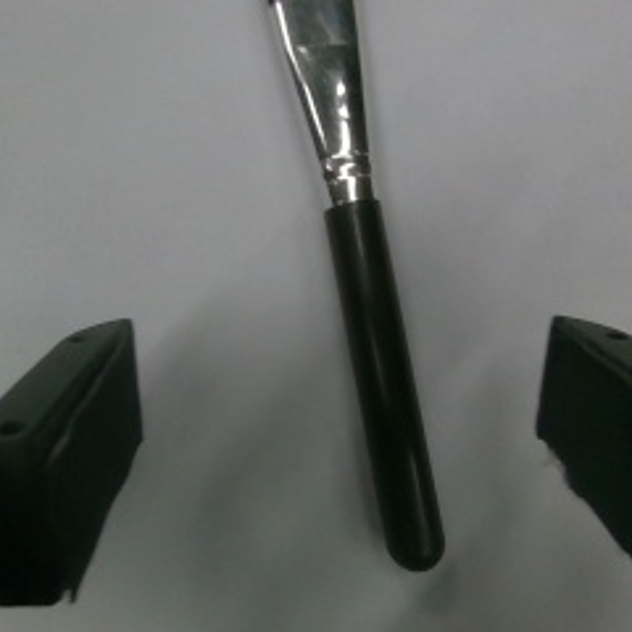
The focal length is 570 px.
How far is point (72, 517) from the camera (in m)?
0.069
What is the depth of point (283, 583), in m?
0.123
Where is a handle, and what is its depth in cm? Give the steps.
Position in the image: (398, 464)
Endpoints: (351, 205), (420, 570)
Span in the image = √((420 − 351)² + (570 − 205)²) = 371 px
Real span ≈ 7.4 cm
Depth = focal length × real span / span in the image = 570 × 7.4 / 371 = 11.4 cm
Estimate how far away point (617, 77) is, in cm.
12.8
